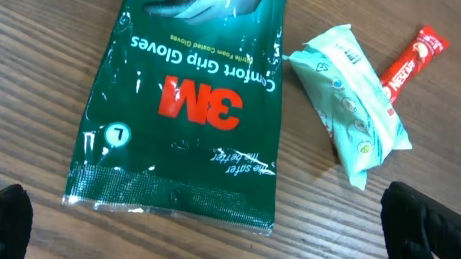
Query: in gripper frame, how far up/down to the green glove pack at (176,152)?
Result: down: 6.0 cm
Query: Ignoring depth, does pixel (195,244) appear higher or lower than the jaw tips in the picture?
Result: lower
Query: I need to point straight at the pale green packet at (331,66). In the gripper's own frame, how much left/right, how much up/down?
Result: right: 9.3 cm, down: 2.5 cm
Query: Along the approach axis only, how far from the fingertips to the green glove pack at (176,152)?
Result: about 10.2 cm
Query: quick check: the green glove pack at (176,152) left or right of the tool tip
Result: left
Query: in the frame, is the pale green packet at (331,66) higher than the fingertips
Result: yes
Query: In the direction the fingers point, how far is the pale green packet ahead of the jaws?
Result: about 16.6 cm
